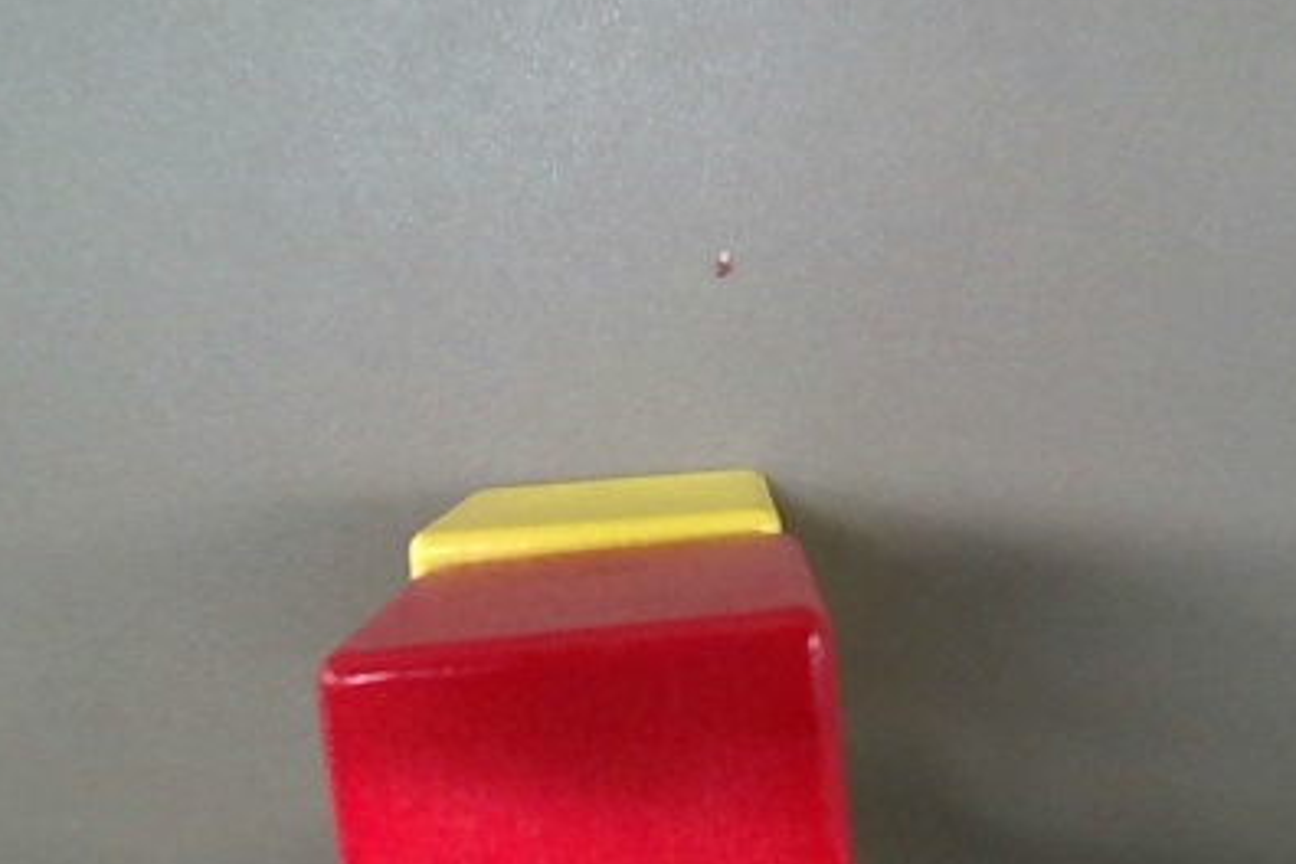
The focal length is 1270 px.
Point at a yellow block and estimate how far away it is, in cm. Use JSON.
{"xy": [597, 518], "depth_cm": 17.3}
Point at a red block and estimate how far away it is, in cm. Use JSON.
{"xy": [587, 842], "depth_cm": 11.9}
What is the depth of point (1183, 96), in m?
0.21
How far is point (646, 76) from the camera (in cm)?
20.8
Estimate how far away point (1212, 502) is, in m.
0.22
